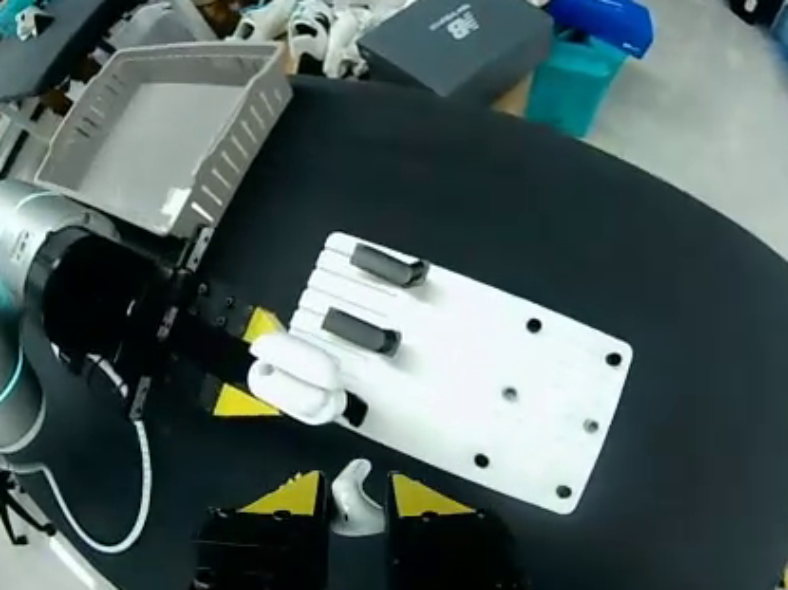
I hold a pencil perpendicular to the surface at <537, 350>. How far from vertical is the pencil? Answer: 1°
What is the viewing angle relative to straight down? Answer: 15°
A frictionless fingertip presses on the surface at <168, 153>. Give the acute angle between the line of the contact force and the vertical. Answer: 0°
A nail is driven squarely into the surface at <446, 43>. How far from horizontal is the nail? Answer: 84°
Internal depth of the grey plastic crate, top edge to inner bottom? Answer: 8.0 cm
